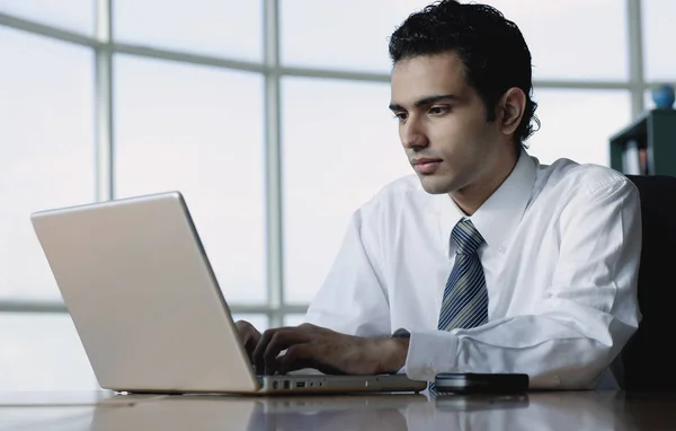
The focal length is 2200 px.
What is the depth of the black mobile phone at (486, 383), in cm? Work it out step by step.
Edge pixels: (433, 383), (529, 383)
Actual span across the line of sight: about 11.5 cm
Span in the image = 529 - 433 = 96 px
Distance = focal length * actual span / span in the image = 2200 * 11.5 / 96 = 263.5 cm
